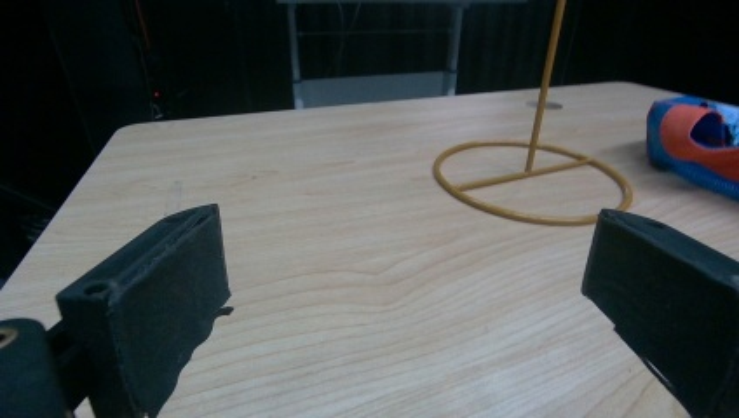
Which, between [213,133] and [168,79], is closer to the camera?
[213,133]

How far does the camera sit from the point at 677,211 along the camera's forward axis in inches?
11.02

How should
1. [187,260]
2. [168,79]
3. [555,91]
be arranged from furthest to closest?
[168,79] → [555,91] → [187,260]

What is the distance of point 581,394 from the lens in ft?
0.502

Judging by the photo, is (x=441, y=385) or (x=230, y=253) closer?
(x=441, y=385)

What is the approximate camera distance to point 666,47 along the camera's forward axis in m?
1.285

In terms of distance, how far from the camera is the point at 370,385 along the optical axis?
0.157 meters

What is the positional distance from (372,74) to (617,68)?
3.430 ft

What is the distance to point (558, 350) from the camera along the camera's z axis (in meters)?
0.171

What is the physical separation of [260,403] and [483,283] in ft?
0.423

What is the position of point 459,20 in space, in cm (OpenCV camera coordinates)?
(39.9, -84.7, 168.1)

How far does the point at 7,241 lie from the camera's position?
1093 millimetres

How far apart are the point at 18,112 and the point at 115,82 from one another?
0.276m

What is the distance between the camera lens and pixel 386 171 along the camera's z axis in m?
0.342

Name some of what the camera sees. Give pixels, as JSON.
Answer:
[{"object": "stand", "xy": [548, 79]}, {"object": "cap", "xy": [696, 138]}]

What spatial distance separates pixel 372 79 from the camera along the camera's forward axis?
1.810 metres

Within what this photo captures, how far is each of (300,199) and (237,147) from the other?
143 millimetres

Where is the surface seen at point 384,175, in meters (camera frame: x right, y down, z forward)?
(0.013, -0.030, 0.334)
